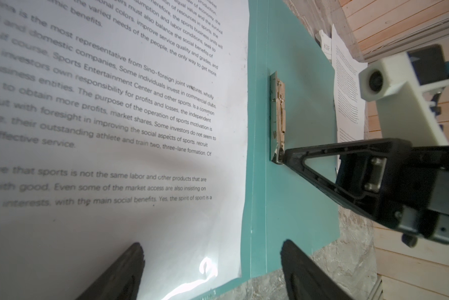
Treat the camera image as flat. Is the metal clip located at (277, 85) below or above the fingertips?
above

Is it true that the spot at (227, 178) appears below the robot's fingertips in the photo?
no

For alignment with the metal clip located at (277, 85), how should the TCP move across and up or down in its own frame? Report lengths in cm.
7.7cm to the right, 6.7cm up

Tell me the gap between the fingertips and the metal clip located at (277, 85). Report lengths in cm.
about 17.3cm

